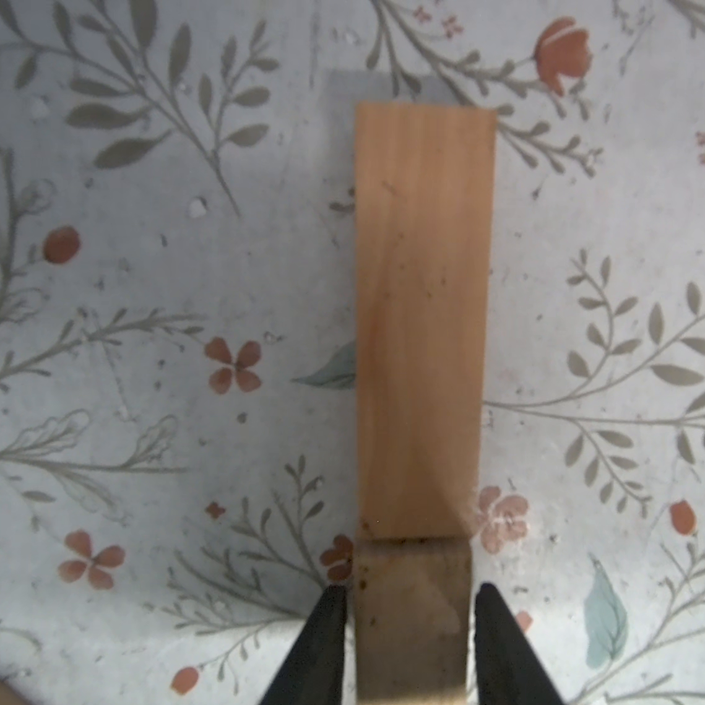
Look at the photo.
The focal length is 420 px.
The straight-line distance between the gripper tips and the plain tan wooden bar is 1 cm.
